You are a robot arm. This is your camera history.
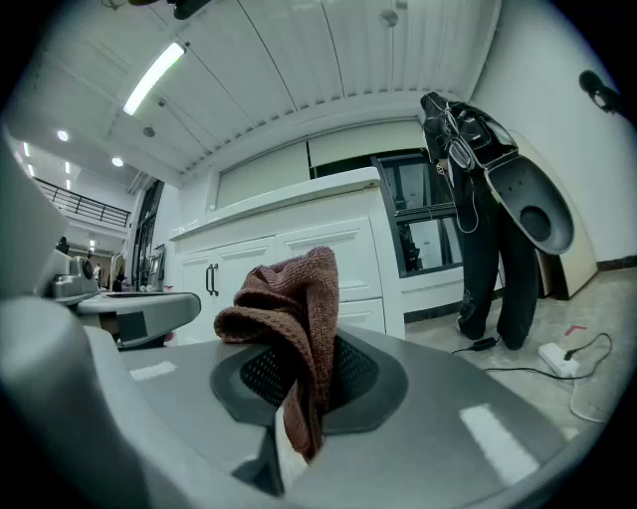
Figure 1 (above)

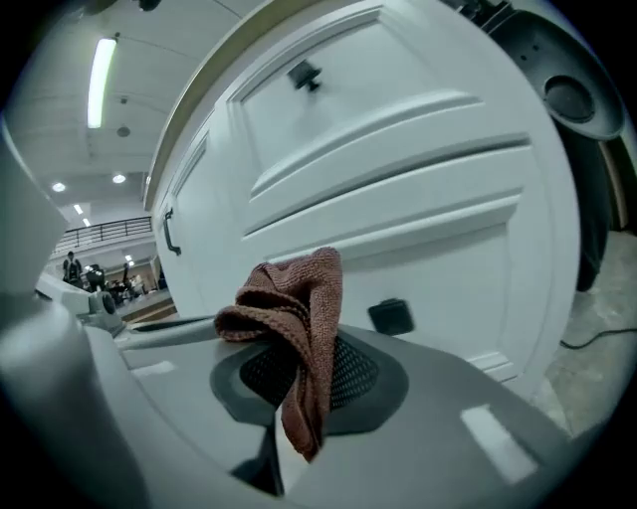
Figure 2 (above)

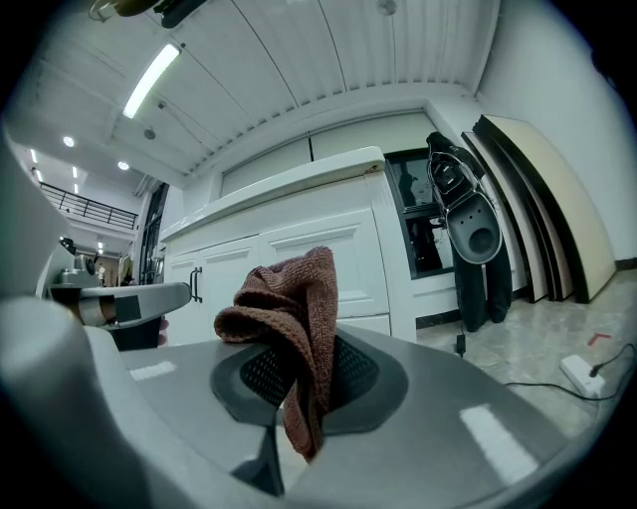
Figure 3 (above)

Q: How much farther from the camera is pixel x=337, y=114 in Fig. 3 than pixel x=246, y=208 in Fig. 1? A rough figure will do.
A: 4 feet
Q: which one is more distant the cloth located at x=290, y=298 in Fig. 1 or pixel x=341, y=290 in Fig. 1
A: pixel x=341, y=290 in Fig. 1
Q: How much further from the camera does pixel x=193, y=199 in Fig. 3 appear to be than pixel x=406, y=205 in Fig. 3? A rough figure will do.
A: around 3 feet
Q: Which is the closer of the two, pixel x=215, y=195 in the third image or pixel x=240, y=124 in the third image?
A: pixel x=240, y=124 in the third image
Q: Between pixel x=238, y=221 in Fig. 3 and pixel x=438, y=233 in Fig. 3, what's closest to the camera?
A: pixel x=238, y=221 in Fig. 3
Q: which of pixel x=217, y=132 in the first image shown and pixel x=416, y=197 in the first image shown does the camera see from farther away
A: pixel x=217, y=132 in the first image shown
